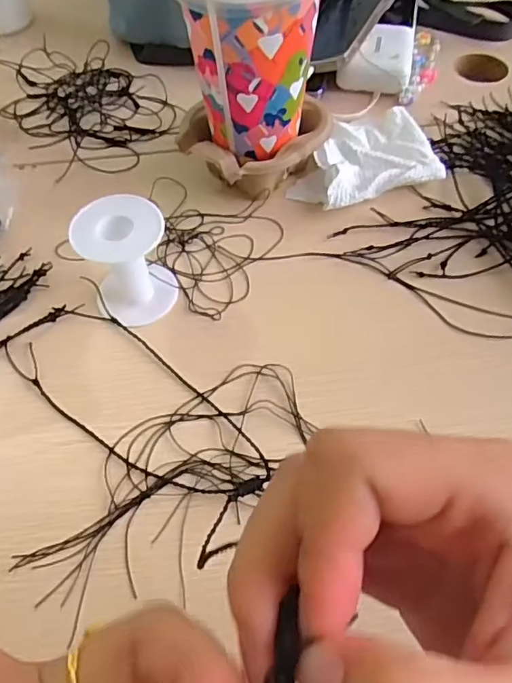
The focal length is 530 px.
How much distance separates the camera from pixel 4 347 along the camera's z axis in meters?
0.366

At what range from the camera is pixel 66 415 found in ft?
1.103

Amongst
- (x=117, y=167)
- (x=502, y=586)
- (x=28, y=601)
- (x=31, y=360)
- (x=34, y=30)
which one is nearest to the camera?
(x=502, y=586)

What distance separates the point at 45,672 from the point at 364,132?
45.4 centimetres

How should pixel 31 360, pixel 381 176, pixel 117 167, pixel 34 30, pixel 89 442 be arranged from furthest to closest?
pixel 34 30
pixel 117 167
pixel 381 176
pixel 31 360
pixel 89 442

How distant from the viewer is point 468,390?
1.113ft

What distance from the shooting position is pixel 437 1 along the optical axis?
56.4cm

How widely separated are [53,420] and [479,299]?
11.69 inches

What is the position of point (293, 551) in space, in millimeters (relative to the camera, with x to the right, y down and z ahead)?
(8, 47, 119)

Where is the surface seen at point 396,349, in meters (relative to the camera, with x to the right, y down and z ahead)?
(0.094, 0.005, 0.357)

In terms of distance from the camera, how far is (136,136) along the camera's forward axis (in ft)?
1.619

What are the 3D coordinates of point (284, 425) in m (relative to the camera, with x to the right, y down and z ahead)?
(0.018, 0.051, 0.328)

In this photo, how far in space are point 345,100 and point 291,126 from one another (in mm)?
158

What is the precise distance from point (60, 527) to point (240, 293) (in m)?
0.191

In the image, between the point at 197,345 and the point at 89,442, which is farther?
the point at 197,345

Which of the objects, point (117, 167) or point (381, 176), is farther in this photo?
point (117, 167)

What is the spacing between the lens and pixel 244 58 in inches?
13.50

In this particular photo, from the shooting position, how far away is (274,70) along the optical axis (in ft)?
1.157

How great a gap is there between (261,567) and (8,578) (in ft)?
0.738

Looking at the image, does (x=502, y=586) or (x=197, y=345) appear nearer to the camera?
(x=502, y=586)

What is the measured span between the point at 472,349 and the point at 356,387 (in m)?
0.084

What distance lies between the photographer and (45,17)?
63.6cm

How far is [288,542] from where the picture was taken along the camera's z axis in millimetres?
120
